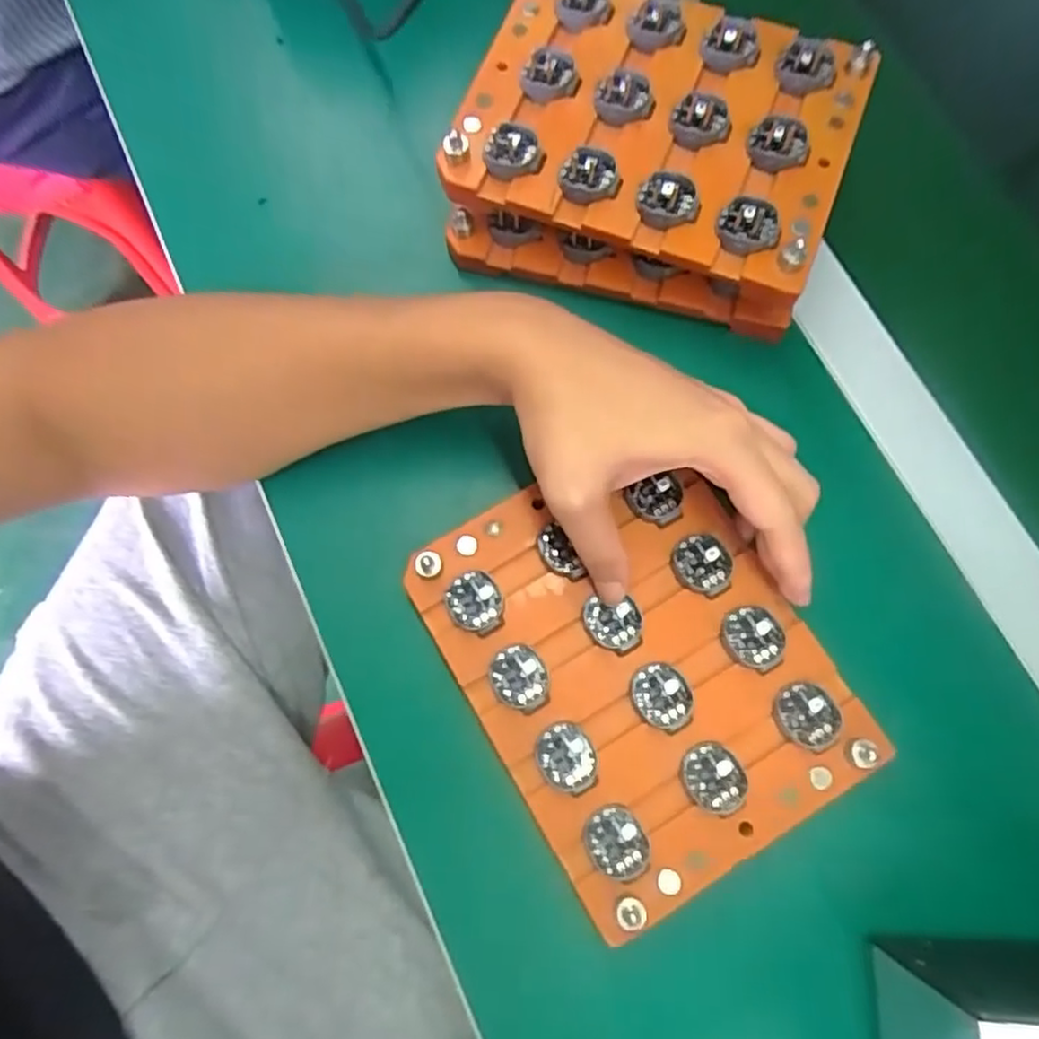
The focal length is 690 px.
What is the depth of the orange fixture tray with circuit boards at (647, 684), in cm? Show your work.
Edge pixels: (517, 492), (758, 854)
Real size: about 19.6 cm
Size in pixels = sqrt((758 - 517)^2 + (854 - 492)^2) = 435 px
Distance = focal length * real size / size in pixels = 690 * 19.6 / 435 = 31.1 cm
